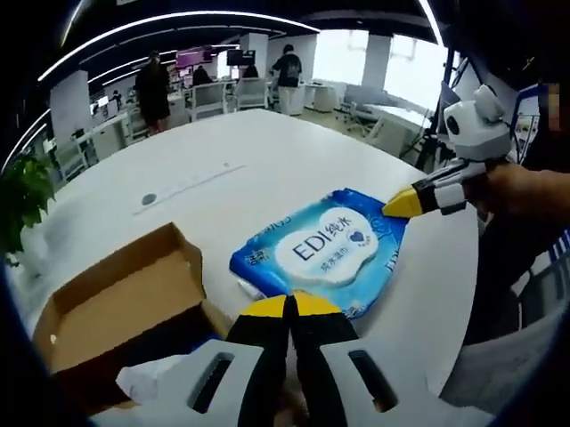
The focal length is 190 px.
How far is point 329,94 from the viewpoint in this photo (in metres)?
3.988

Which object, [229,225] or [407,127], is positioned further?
[407,127]

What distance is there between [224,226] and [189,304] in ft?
0.611

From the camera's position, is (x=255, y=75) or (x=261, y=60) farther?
(x=261, y=60)

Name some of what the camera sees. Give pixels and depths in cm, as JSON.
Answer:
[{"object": "white table", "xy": [267, 169], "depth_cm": 42.9}]

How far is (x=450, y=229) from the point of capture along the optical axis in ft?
1.005

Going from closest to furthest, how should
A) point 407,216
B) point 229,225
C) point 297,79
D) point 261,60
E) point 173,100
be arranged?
point 407,216, point 229,225, point 173,100, point 297,79, point 261,60

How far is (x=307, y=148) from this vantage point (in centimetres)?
53.9

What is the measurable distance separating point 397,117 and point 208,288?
6.856 ft

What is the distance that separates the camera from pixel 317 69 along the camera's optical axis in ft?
13.999

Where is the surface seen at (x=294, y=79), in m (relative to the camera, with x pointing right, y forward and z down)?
(0.046, 2.866, -2.452)

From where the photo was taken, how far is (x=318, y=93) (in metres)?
4.074

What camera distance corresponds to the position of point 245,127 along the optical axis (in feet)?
2.209

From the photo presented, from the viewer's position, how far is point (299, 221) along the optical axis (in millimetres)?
189

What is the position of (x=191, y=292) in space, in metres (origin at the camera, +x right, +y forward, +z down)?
(-0.081, 0.127, 0.065)

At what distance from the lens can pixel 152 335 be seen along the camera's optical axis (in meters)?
0.090

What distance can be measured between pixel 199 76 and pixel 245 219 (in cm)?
269.4

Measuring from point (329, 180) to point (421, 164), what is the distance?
65.5 centimetres
